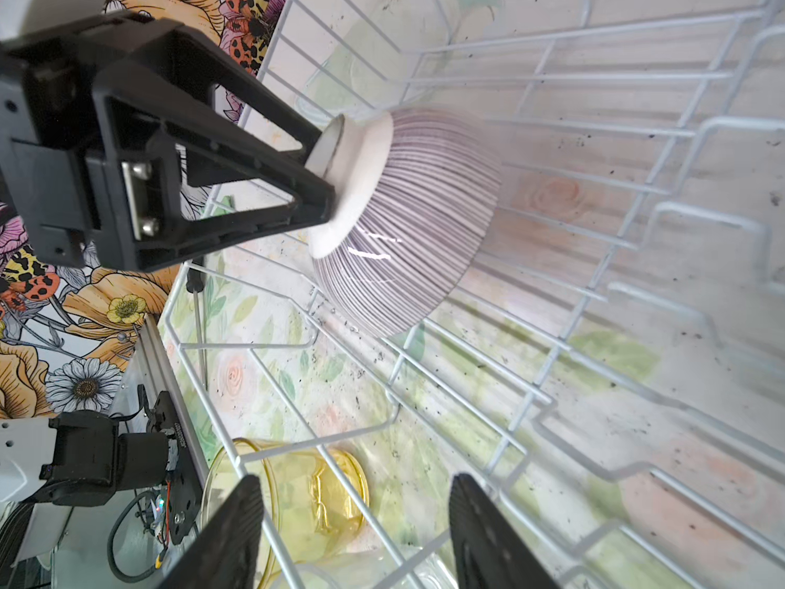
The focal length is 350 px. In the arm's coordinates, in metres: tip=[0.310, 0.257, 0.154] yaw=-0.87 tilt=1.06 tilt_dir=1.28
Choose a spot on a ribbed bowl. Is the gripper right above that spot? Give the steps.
Ribbed bowl: at (401, 259)
Where the gripper would land: (529, 461)
Offset right in the picture: about 0.002 m
Offset up in the picture: about 0.073 m
Picture right, in the arm's axes = (cos(yaw), sin(yaw)) = (cos(-0.87), sin(-0.87)) = (0.645, -0.764)
Picture up, in the arm's axes = (-sin(yaw), cos(yaw)) = (0.764, 0.645)
Move = offset right * picture right + offset up * picture up = 0.002 * (0.645, -0.764) + 0.073 * (0.764, 0.645) = (0.057, 0.046) m
Target = tip + move = (0.310, 0.257) + (0.057, 0.046) = (0.367, 0.303) m
Length of the move = sqrt(0.057^2 + 0.046^2) = 0.073 m
Lined up (within 0.02 m)? 0.073 >= 0.02, so no
